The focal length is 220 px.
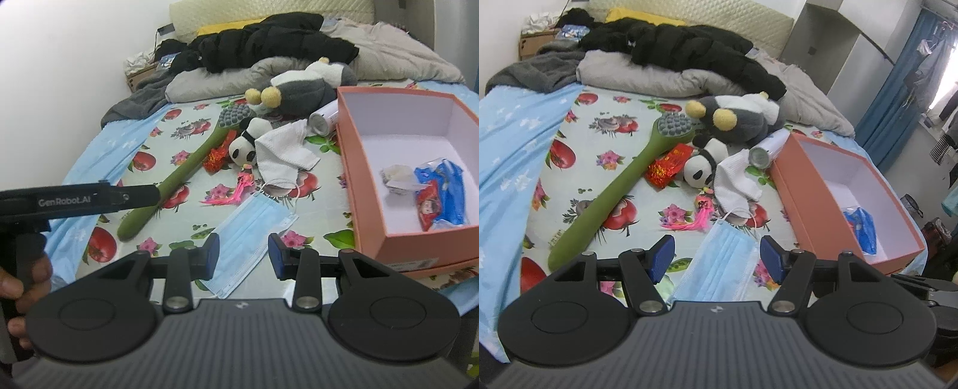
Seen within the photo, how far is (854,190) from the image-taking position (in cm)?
62.1

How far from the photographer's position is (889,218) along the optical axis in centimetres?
47.9

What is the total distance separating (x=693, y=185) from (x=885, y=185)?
0.527m

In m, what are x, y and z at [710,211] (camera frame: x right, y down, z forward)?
(-0.013, 0.042, 0.393)

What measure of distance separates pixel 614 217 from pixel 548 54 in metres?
0.852

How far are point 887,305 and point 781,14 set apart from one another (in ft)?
7.626

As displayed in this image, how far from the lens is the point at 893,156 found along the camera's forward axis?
194.0 centimetres

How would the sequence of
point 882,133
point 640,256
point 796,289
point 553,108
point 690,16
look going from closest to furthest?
1. point 796,289
2. point 640,256
3. point 553,108
4. point 690,16
5. point 882,133

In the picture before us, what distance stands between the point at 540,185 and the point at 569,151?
130 mm

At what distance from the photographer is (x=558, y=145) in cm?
35.2

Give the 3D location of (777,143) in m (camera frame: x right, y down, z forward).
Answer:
(0.157, -0.117, 0.570)

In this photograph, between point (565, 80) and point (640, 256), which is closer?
point (640, 256)

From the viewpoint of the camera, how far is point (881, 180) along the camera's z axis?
0.519 m

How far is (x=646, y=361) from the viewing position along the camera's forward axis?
0.038 meters

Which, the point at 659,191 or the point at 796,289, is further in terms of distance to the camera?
the point at 659,191

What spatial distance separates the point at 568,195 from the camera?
318mm

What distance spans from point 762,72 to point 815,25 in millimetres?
1812

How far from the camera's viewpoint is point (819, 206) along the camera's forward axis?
380 millimetres

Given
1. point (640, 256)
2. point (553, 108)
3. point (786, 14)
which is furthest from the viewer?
point (786, 14)

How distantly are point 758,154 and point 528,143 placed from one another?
1.775ft

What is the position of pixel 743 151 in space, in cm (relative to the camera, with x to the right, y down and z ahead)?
(5.8, -8.3, 51.5)

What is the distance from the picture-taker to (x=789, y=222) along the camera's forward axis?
45.4 cm

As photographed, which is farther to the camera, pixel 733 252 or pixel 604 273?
pixel 733 252
